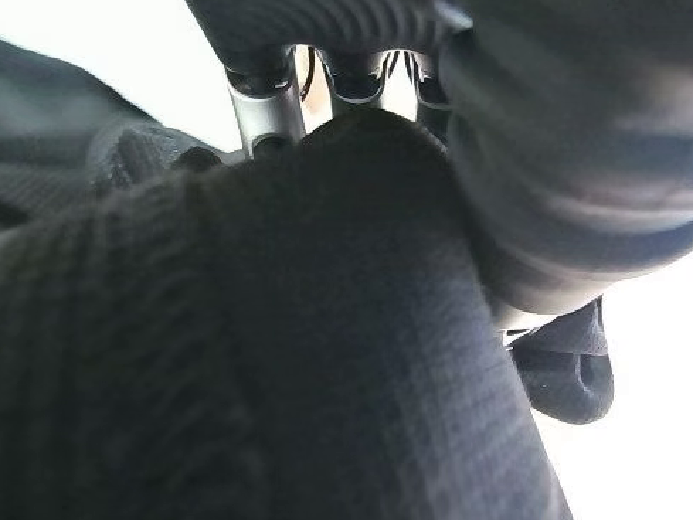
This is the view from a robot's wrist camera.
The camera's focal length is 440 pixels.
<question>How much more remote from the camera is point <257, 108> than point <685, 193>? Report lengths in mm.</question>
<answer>The distance from the camera to point <257, 108> exceeds that to point <685, 193> by 67mm.</answer>
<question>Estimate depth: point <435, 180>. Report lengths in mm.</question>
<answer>Point <435, 180> has a depth from the camera of 91mm.</answer>
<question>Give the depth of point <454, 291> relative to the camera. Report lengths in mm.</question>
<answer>Measured from the camera, point <454, 291> is 78mm away.</answer>
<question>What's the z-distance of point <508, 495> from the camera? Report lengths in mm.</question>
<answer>The image puts point <508, 495> at a depth of 68mm.</answer>
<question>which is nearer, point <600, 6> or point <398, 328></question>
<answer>Of point <398, 328> and point <600, 6>, the one nearer the lens is point <600, 6>.</answer>
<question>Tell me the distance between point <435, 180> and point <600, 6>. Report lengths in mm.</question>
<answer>The distance separating point <435, 180> and point <600, 6> is roughly 47mm.</answer>
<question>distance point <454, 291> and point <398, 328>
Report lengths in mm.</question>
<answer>The Euclidean distance from point <454, 291> to point <398, 328> measures 15mm.</answer>
